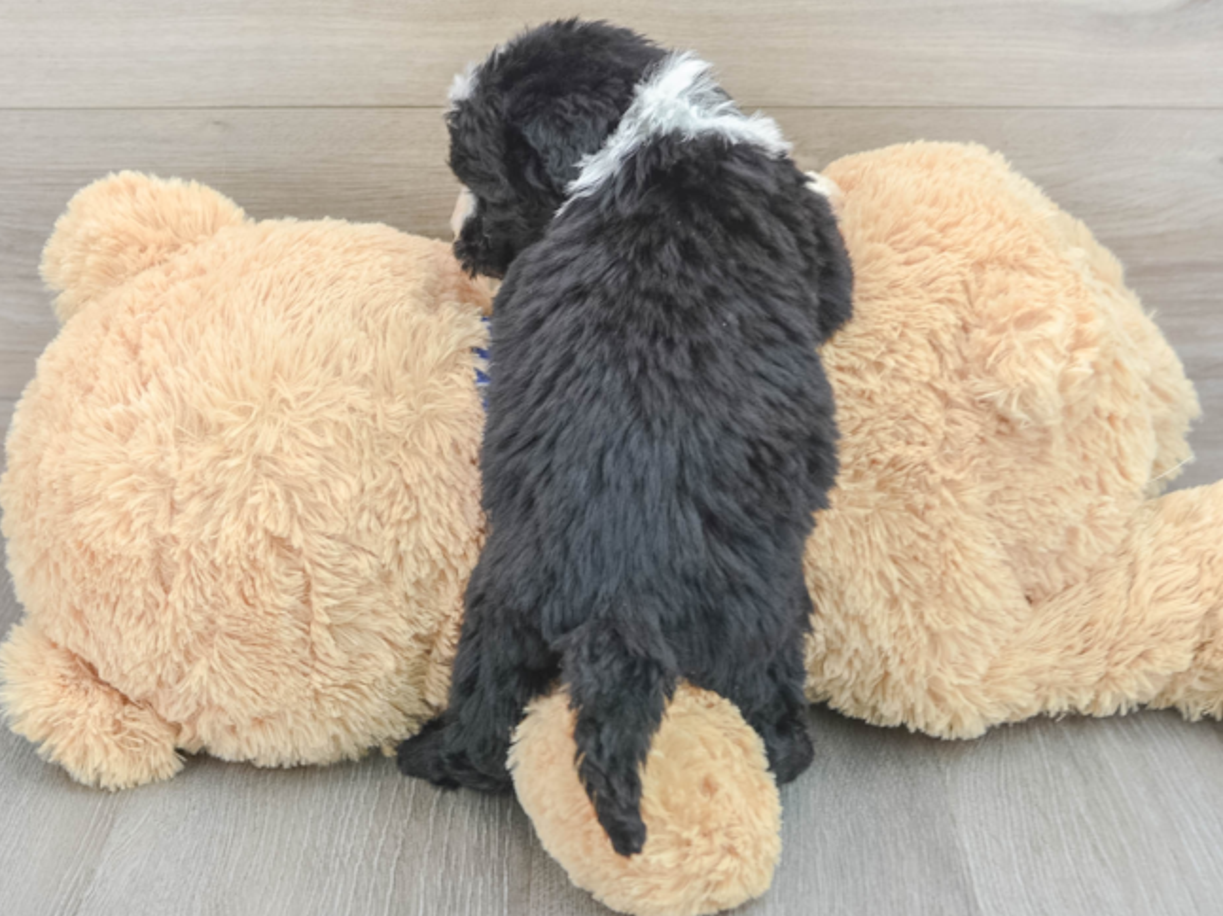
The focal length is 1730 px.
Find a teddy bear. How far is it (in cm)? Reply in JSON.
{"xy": [928, 553], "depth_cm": 84.1}
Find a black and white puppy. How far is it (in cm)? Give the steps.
Location: (637, 407)
Opposite edges: (631, 850), (642, 38)
Apparent span = √((642 - 631)² + (850 - 38)²) = 812 px
Physical span ≈ 35.6 cm
Distance = focal length · physical span / apparent span = 1730 · 35.6 / 812 = 75.8 cm
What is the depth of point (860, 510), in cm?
84.5
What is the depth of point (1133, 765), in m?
0.87
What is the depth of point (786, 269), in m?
0.78
